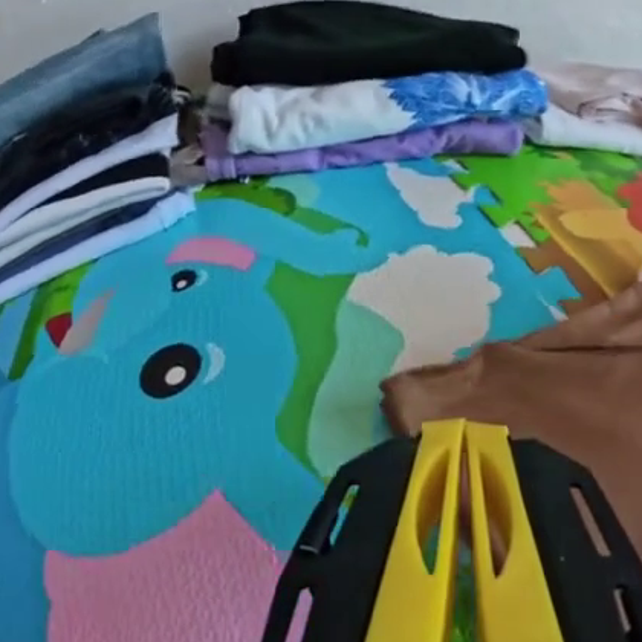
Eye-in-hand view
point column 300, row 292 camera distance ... 15 in.
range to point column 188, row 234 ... 18 in.
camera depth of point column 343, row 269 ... 15 in.
